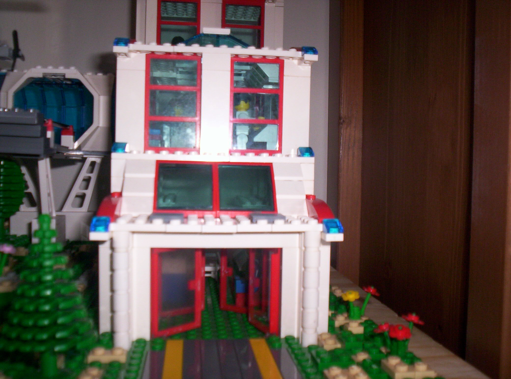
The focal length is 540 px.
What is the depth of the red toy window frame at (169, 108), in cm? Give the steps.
Edge pixels: (173, 54), (171, 151)
Real size ≈ 5.7 cm
Size in pixels = √((173 - 171)² + (151 - 54)²) = 97 px
Depth = focal length · real size / size in pixels = 540 · 5.7 / 97 = 31.7 cm
